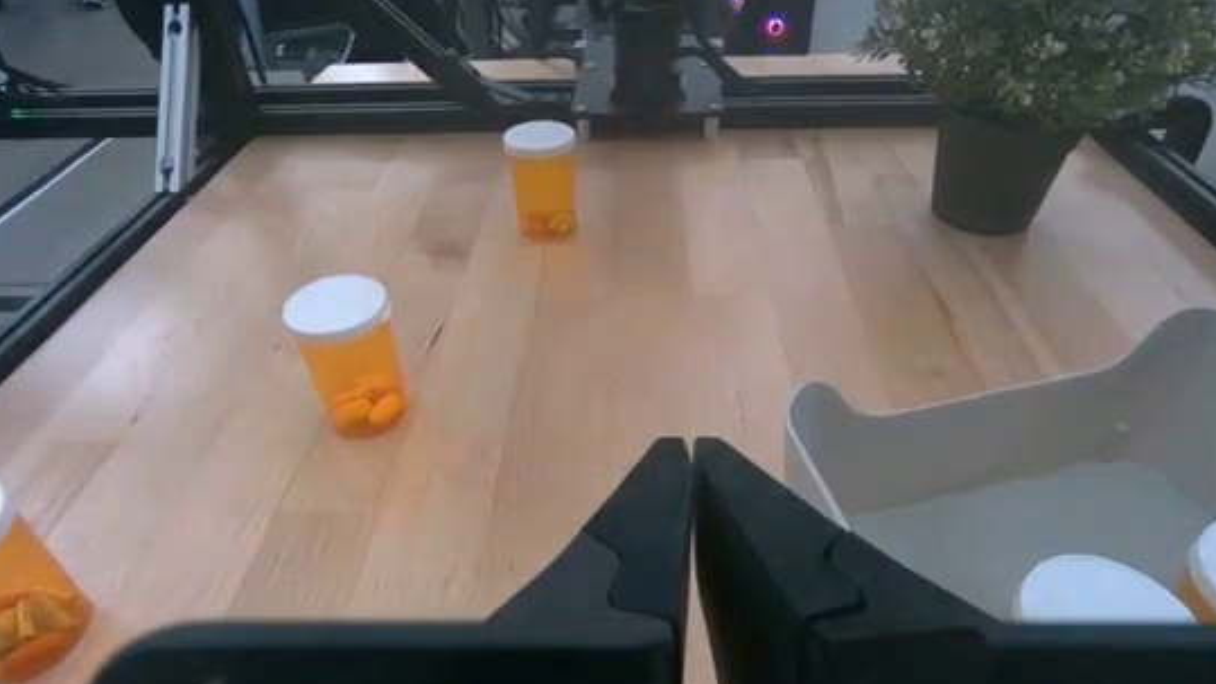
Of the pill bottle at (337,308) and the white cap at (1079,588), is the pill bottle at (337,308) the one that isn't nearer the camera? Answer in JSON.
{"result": "yes"}
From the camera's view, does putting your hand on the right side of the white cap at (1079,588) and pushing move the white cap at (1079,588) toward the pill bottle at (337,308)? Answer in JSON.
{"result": "yes"}
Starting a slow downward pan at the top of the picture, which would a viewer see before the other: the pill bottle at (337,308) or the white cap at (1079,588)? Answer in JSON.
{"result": "the pill bottle"}
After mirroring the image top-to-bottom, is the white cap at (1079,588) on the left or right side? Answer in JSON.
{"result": "right"}
